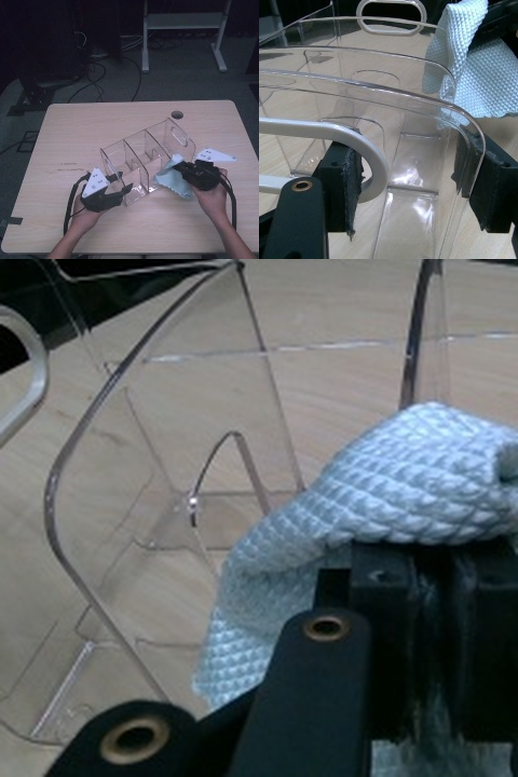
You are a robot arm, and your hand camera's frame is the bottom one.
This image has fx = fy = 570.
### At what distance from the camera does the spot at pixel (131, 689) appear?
It's about 9.8in away.

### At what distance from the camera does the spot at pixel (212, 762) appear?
It's about 2.5in away.

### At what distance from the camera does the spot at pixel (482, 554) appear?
It's about 3.1in away.

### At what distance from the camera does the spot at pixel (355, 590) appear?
It's about 2.9in away.

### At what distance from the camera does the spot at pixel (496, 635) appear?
It's about 2.7in away.

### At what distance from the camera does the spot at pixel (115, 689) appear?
It's about 9.8in away.

